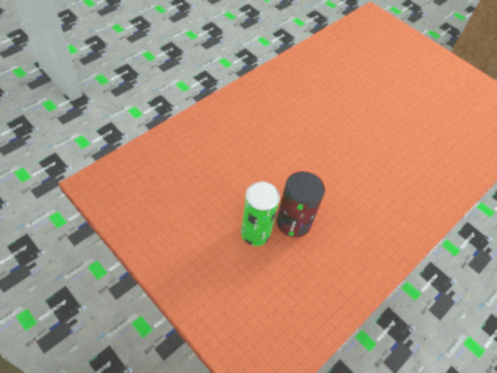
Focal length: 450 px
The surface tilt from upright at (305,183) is 90°.
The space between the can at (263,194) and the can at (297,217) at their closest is 0.7 inches.
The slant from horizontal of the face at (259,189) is 0°.
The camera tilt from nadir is 34°.
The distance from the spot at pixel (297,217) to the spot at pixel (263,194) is 3.4 inches.
